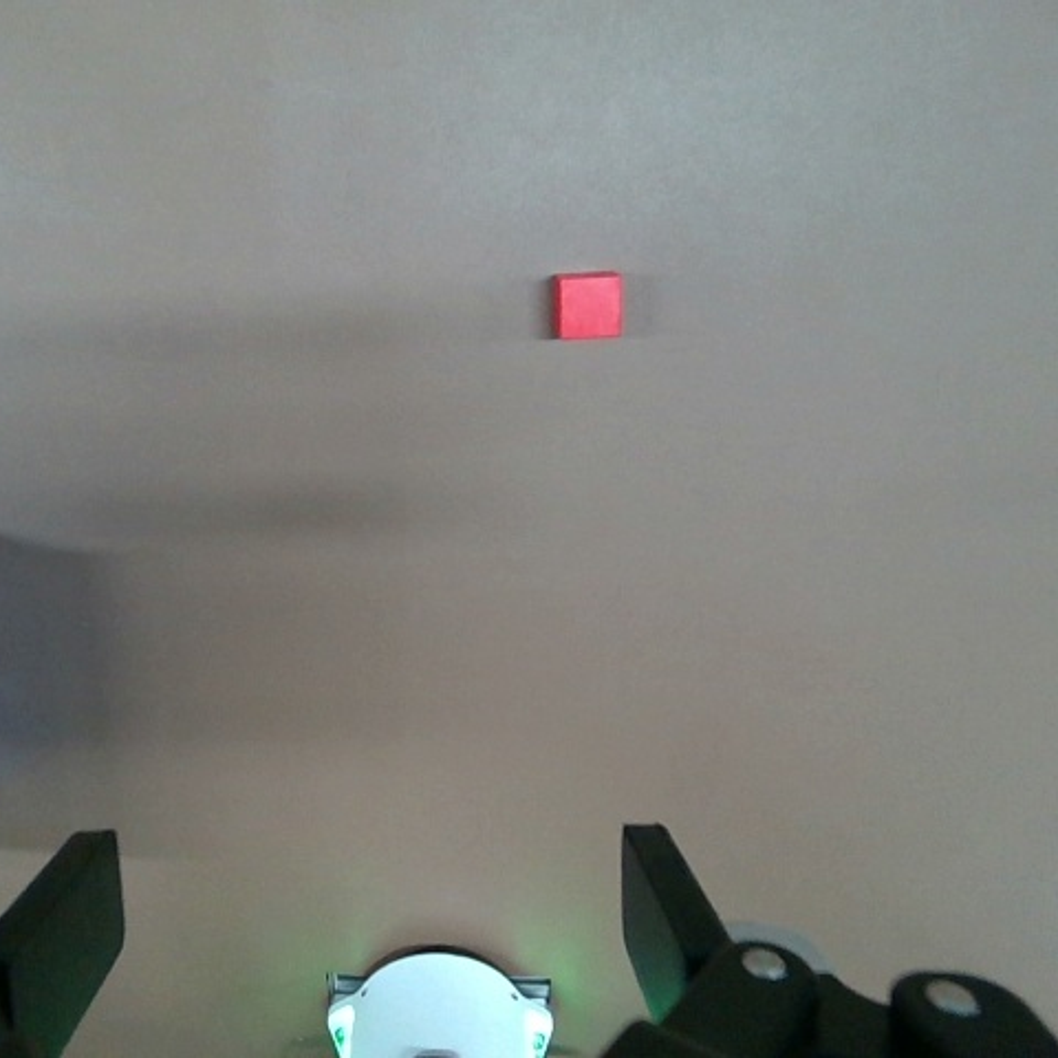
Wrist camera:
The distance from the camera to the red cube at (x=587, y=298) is 48.4cm.
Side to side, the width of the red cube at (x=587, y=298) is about 3.9cm.
